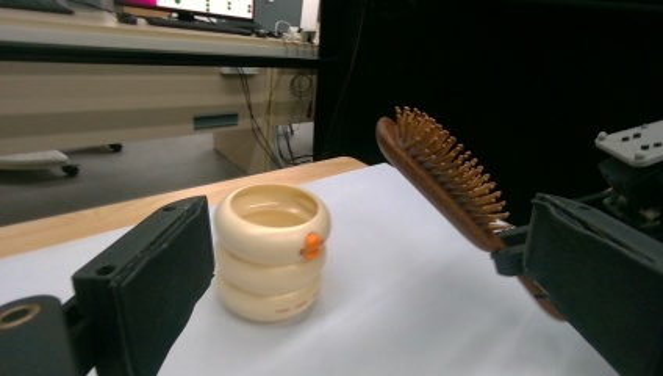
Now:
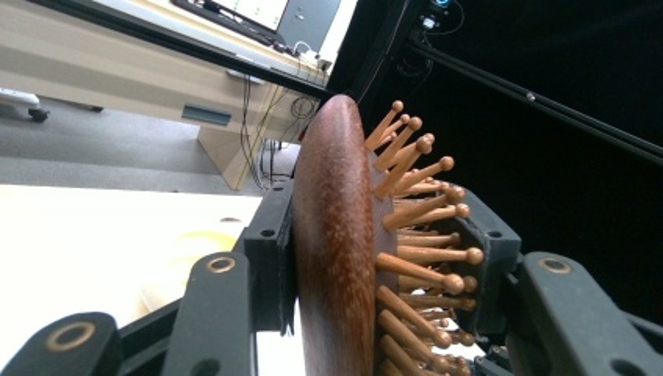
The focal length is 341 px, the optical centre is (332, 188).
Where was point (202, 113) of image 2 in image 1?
[211, 120]
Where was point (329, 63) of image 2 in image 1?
[313, 32]
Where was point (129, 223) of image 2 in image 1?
hidden
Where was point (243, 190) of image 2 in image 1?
hidden
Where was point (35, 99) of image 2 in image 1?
[63, 156]
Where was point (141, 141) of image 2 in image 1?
[165, 165]
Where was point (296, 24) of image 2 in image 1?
[269, 7]
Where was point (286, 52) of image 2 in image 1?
[269, 35]
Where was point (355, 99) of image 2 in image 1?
[349, 58]
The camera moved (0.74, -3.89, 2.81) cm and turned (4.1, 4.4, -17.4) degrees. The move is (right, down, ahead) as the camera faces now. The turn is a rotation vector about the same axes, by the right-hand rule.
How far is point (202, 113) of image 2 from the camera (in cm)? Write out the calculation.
In image 1: (211, 120)
Lens distortion: small
Corrected for the turn = (211, 120) rotated by (-4.1, -4.4, 17.4) degrees = (206, 106)
Parallax in y = 106 - 113 = -7 px, too small to triangulate
Estimated depth ≈ 148.6 cm
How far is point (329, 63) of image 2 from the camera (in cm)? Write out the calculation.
In image 1: (313, 32)
Lens distortion: small
Corrected for the turn = (313, 32) rotated by (-4.1, -4.4, 17.4) degrees = (331, 58)
Parallax in y = 58 - 63 = -5 px, too small to triangulate
Estimated depth ≈ 172.0 cm
